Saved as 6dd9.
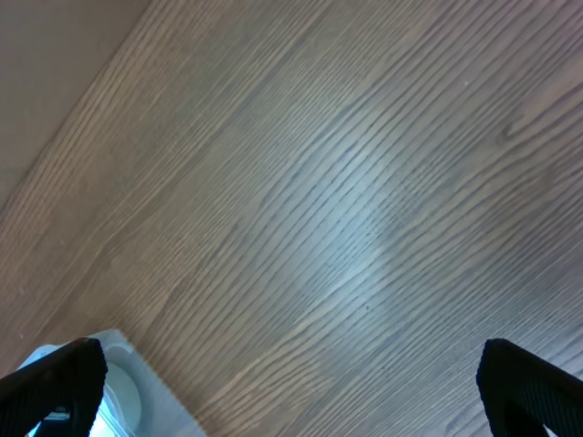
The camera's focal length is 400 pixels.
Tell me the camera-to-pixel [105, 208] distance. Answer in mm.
The depth is 474 millimetres.
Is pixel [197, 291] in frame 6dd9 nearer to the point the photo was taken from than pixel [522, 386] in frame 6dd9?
No
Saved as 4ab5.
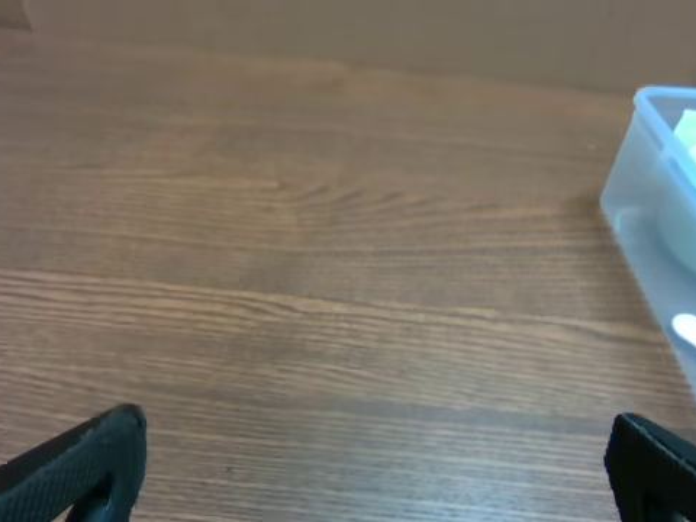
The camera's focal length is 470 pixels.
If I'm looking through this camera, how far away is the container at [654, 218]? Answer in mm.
309 millimetres, roughly.
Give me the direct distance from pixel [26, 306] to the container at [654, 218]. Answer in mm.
I'd say 412 millimetres.
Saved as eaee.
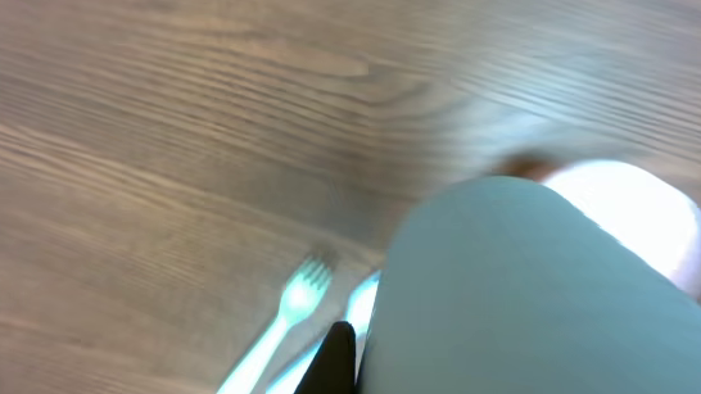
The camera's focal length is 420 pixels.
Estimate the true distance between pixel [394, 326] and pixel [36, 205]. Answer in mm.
That's roughly 362 millimetres.
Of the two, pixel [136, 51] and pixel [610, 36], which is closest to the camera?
Pixel [610, 36], by the look of it.
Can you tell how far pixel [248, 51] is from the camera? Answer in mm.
Around 287 millimetres.
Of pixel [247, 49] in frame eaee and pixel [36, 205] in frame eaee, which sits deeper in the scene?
Pixel [36, 205] in frame eaee is farther.
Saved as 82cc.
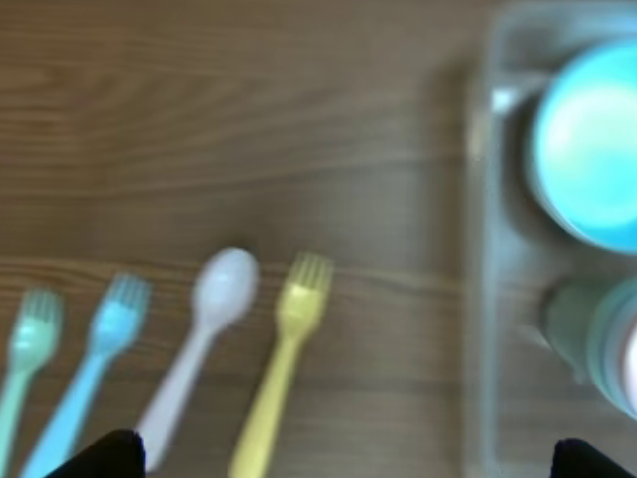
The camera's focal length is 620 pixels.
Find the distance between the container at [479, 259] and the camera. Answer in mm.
Close to 414 millimetres.
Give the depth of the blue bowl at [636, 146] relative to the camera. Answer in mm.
The camera is 395 millimetres from the blue bowl at [636, 146].
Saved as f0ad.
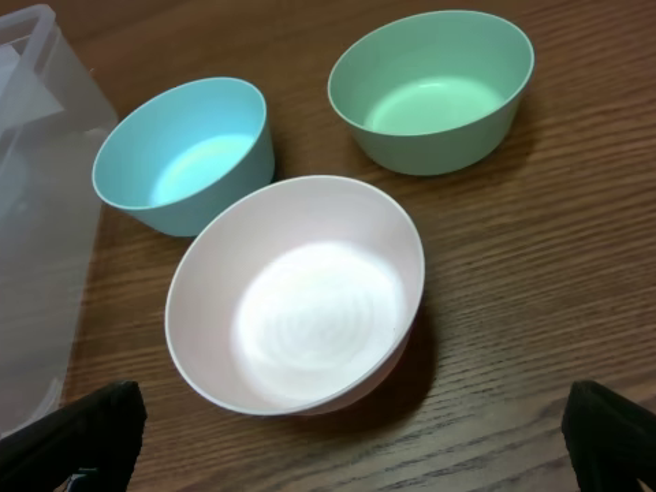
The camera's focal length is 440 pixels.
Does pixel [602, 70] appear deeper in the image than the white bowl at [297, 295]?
Yes
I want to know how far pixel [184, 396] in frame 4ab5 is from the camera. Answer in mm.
I'd estimate 261 millimetres.
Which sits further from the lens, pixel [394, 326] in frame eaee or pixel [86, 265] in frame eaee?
Pixel [86, 265] in frame eaee is more distant.
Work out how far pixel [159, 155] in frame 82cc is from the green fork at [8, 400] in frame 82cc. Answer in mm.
approx 187 millimetres
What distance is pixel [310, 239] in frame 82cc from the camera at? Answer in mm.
Estimated at 414 millimetres.
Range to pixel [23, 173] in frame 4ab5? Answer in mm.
Maybe 394 millimetres.
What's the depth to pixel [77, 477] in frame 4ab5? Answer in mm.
Around 77 millimetres.
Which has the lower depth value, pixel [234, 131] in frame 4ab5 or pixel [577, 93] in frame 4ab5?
Pixel [234, 131] in frame 4ab5 is closer to the camera.
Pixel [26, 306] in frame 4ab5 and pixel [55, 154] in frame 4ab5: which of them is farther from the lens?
Pixel [55, 154] in frame 4ab5 is farther.
